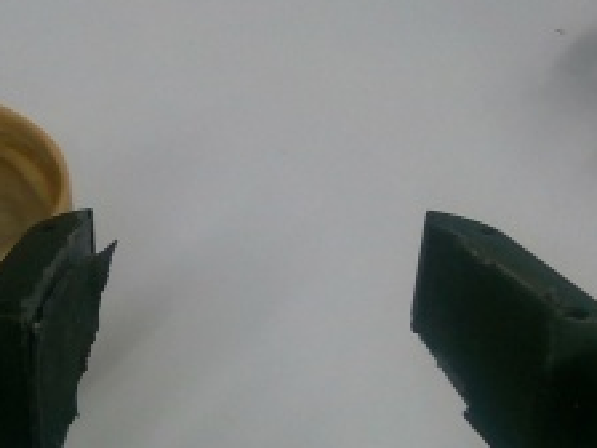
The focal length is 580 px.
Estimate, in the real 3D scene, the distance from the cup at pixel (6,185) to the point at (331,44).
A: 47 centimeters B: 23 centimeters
B

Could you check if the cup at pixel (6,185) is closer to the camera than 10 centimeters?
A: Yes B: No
B

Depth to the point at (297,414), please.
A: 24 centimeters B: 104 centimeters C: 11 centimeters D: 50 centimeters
A

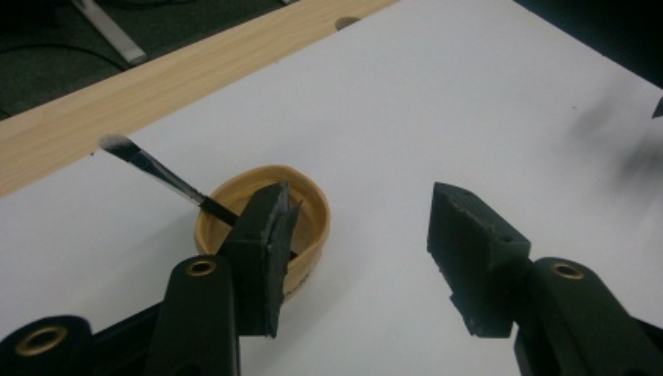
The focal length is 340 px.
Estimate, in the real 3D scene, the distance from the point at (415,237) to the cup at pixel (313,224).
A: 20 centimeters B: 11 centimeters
B

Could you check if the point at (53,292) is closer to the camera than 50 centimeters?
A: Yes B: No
A

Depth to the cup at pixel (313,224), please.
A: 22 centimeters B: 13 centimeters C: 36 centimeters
A

